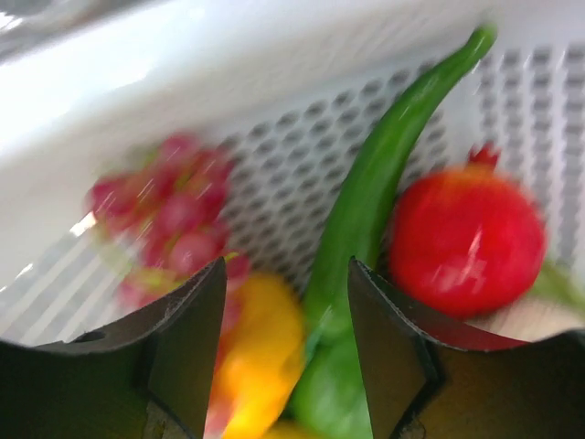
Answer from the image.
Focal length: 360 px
the spot at pixel (568, 34) further from lens than the basket near (274, 155)
(a) Yes (b) No
b

depth of the spot at pixel (274, 154)
(a) 32.7 cm (b) 19.4 cm
b

Distance, the basket near (274, 155) to the spot at pixel (568, 34)?
(a) 8.0 cm (b) 4.7 cm (c) 13.6 cm
c

Which of the spot at pixel (112, 257) or the spot at pixel (233, 86) is the shorter distance from the camera?
(a) the spot at pixel (112, 257) (b) the spot at pixel (233, 86)
b

How far into the scene is the spot at pixel (175, 393), counting from the camera?
(a) 4.2 cm (b) 8.3 cm (c) 16.5 cm
b

how far is the spot at pixel (568, 269) from the spot at pixel (479, 279) in real life
(a) 3.1 cm (b) 32.0 cm (c) 14.6 cm (d) 6.7 cm
d

Find the distance between the spot at pixel (112, 257) and the spot at pixel (274, 154).
(a) 15.5 cm (b) 9.6 cm
b

What's nearer the camera in this picture, the spot at pixel (568, 269) or the spot at pixel (479, 279)?
(a) the spot at pixel (568, 269) (b) the spot at pixel (479, 279)
b

